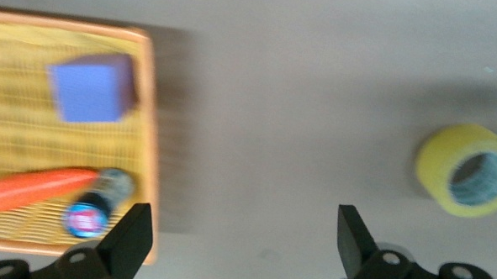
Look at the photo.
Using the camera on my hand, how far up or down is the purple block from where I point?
65 mm up

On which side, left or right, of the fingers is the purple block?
left

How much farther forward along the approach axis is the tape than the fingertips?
276 mm

